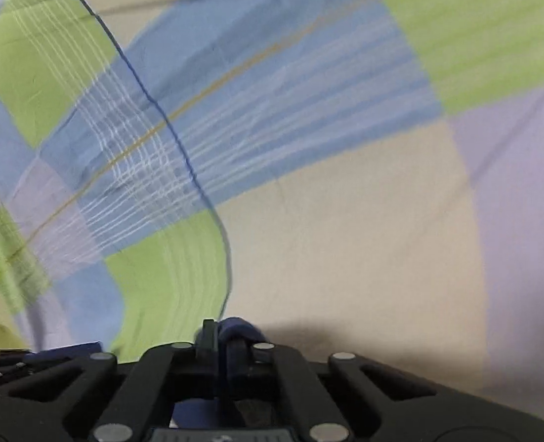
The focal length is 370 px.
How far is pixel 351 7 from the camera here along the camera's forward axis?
5.95 inches

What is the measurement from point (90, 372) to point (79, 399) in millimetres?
11

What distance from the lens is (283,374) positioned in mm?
83

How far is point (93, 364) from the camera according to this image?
79 millimetres

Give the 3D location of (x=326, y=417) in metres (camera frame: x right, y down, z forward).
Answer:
(0.011, 0.038, 0.065)

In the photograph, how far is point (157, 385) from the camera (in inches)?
2.84

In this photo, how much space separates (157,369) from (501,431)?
7.8cm

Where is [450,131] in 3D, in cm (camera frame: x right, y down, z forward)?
(7.4, -3.7, 13.7)

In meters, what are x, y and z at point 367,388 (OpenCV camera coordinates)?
(0.022, 0.037, 0.075)

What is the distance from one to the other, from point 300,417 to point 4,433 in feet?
0.189

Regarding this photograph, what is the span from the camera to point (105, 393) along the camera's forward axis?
7.4cm

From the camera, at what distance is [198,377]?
89mm

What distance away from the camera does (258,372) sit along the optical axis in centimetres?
9.2

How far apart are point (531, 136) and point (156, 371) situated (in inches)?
5.93

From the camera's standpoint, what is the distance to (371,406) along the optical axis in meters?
0.068

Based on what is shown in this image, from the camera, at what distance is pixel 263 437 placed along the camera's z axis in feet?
0.189
